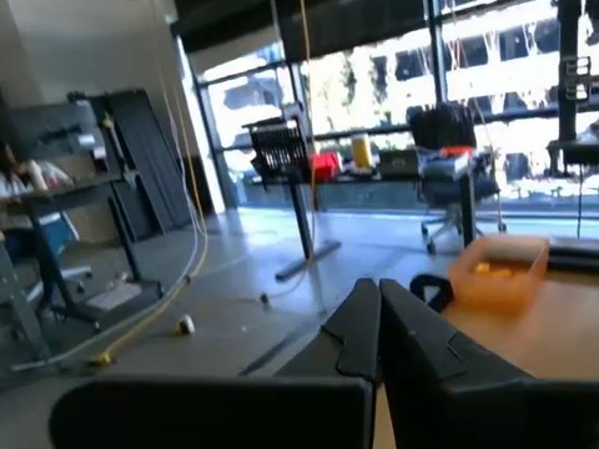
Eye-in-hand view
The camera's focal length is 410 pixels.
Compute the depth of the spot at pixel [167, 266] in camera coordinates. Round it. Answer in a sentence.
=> Relative to the camera, the spot at pixel [167, 266] sits at a depth of 4.0 metres.
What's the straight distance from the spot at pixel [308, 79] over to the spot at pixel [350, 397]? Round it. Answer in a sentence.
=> Measured point to point, the spot at pixel [308, 79] and the spot at pixel [350, 397] are 4.3 metres apart.
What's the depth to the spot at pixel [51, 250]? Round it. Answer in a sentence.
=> The camera sees the spot at pixel [51, 250] at a depth of 3.2 metres.
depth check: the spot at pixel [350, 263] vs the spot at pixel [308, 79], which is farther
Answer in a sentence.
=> For the spot at pixel [350, 263] versus the spot at pixel [308, 79], the deeper object is the spot at pixel [308, 79].
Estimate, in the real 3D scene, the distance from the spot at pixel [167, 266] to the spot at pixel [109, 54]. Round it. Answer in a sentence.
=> Going straight from the spot at pixel [167, 266] to the spot at pixel [109, 54] covers 2.4 metres.
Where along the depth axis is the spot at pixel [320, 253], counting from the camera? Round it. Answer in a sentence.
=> The z-distance from the camera to the spot at pixel [320, 253] is 3.6 metres.
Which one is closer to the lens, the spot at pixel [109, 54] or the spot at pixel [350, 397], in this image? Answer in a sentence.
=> Weighing the spot at pixel [109, 54] against the spot at pixel [350, 397] for camera distance, the nearer is the spot at pixel [350, 397].
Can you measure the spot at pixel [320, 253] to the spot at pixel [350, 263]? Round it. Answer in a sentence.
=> The estimated distance from the spot at pixel [350, 263] to the spot at pixel [320, 253] is 0.4 metres.
